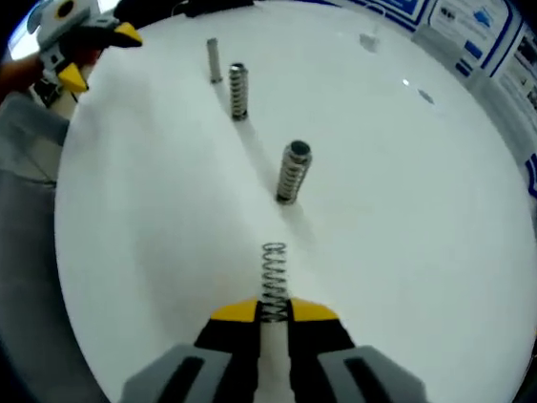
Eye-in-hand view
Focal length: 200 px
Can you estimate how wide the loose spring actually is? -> It measures about 0.017 m.
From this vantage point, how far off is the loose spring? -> 0.130 m from the camera.
